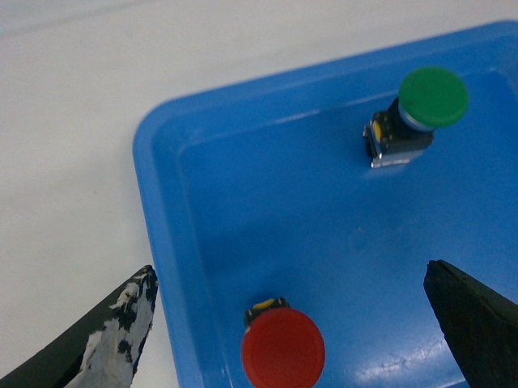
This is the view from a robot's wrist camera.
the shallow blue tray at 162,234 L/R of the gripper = left
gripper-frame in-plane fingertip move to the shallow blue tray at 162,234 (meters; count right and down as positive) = [-0.075, 0.054]
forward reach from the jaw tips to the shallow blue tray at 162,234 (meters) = 0.095
